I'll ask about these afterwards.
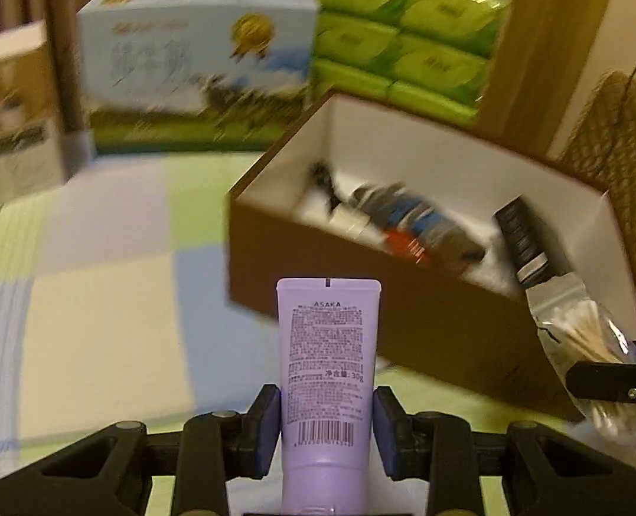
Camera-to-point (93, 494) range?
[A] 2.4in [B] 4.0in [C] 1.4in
[A] 2.4in
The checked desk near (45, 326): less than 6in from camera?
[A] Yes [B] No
[B] No
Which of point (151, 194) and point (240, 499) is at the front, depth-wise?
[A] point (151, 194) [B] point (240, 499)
[B] point (240, 499)
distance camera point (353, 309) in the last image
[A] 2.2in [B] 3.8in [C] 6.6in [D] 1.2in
[C] 6.6in
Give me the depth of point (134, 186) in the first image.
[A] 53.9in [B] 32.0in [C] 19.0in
[C] 19.0in
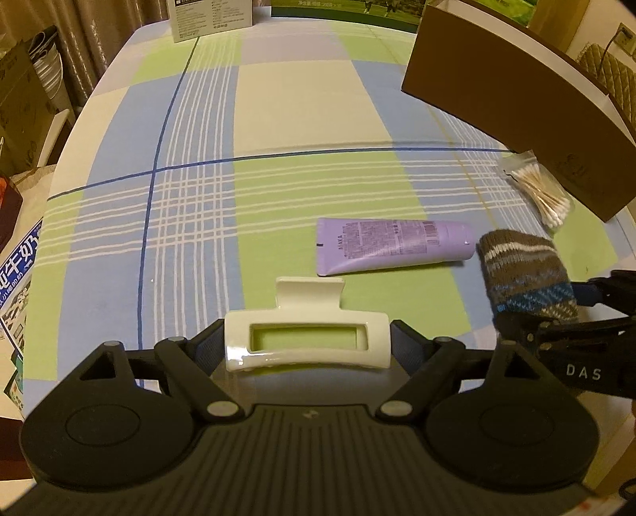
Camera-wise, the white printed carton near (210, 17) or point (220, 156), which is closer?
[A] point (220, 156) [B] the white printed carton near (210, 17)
[A] point (220, 156)
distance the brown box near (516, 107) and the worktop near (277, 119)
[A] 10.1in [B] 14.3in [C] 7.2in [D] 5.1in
[A] 10.1in
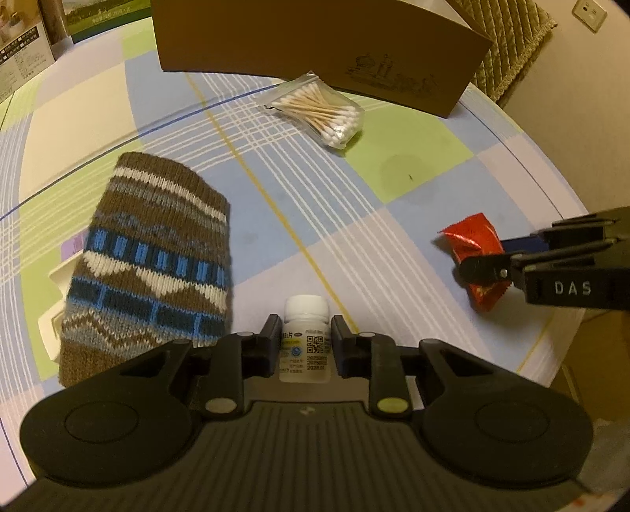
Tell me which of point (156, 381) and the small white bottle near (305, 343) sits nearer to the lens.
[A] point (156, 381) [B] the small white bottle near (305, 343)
[A] point (156, 381)
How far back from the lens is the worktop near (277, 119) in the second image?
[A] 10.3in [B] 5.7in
[A] 10.3in
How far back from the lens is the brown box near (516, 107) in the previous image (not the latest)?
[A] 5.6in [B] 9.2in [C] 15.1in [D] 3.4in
[B] 9.2in
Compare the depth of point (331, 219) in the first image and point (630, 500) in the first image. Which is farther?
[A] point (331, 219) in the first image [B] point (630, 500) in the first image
[A] point (331, 219) in the first image
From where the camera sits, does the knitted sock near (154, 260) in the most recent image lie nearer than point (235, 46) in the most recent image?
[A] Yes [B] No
[A] Yes
